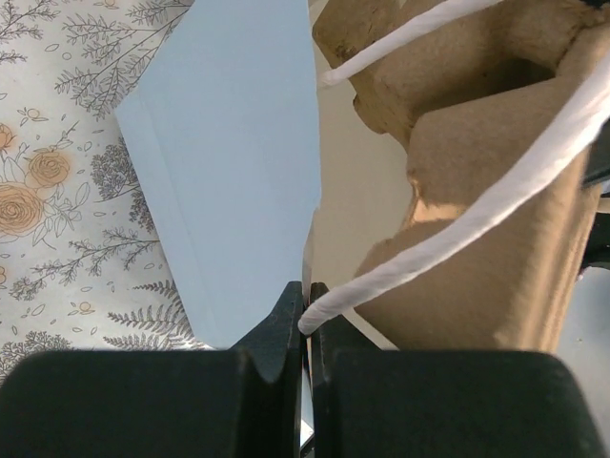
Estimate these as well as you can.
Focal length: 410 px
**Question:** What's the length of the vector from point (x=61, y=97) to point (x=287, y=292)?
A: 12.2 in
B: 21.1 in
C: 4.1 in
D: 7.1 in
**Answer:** A

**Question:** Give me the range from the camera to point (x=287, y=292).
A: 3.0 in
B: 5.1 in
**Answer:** B

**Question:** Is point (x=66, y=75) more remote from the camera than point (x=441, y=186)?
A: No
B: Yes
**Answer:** B

